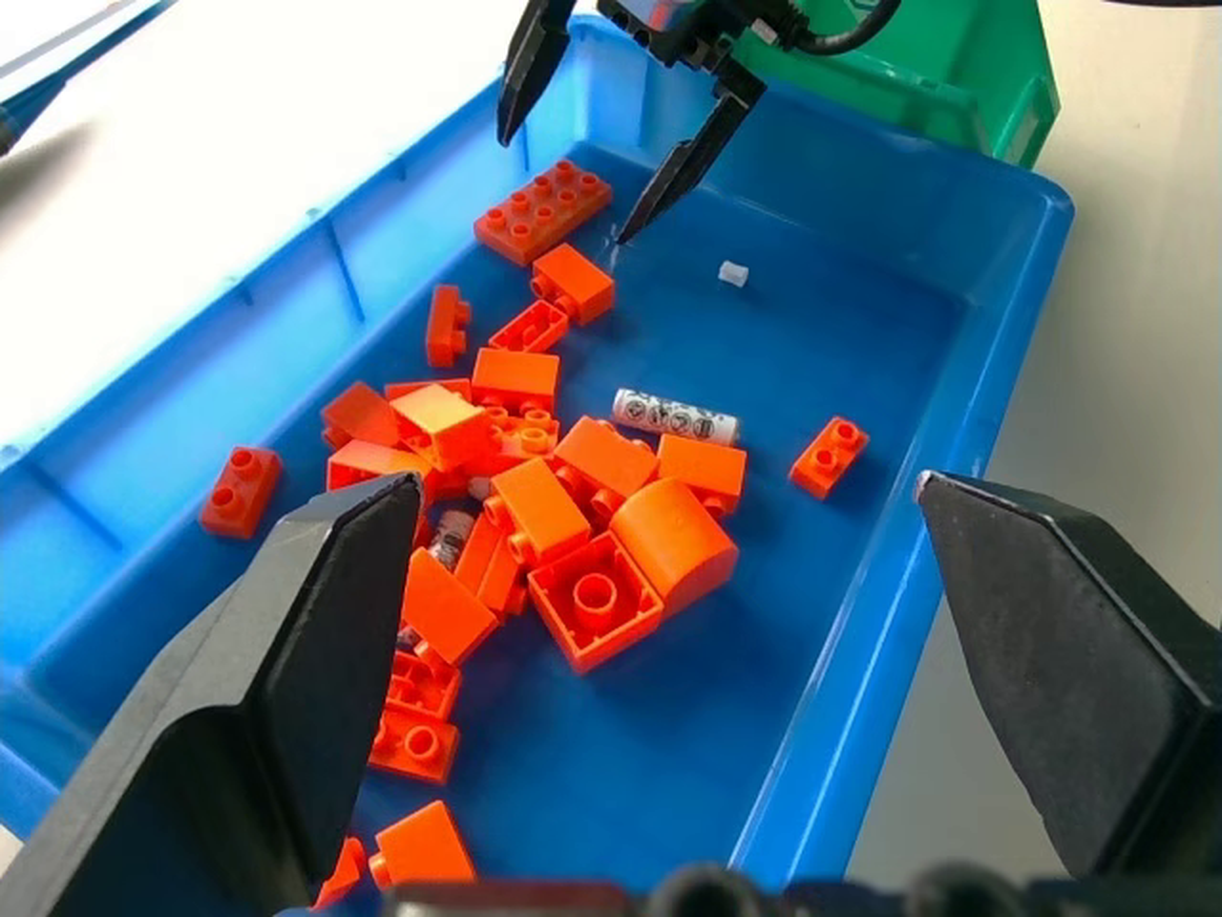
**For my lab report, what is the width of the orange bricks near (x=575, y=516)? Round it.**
around 2 cm

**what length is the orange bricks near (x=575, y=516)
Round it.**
around 3 cm

